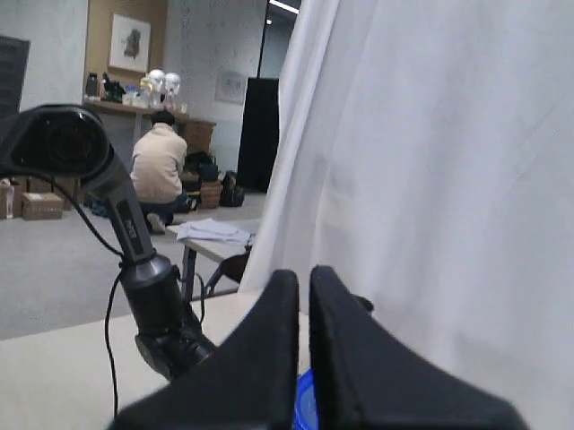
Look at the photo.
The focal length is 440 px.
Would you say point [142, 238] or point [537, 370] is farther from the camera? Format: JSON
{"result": "point [537, 370]"}
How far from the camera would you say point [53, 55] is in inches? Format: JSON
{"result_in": 151.6}
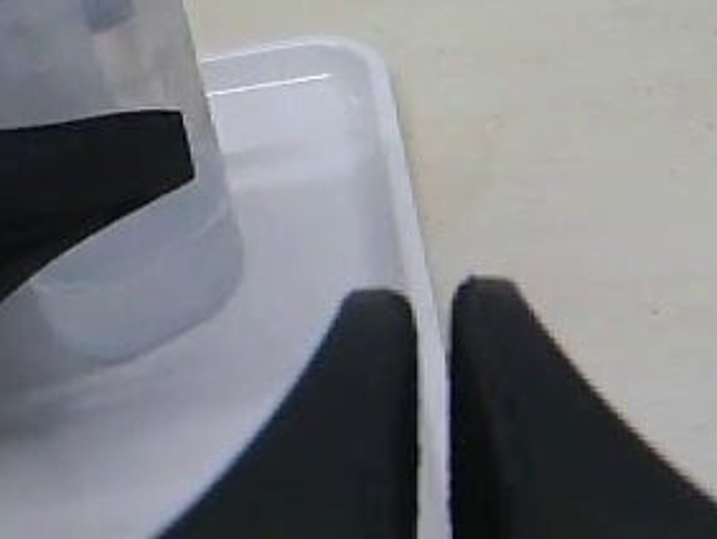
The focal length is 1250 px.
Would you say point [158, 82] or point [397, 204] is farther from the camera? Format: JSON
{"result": "point [397, 204]"}
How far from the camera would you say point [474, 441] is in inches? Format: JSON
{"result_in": 3.8}
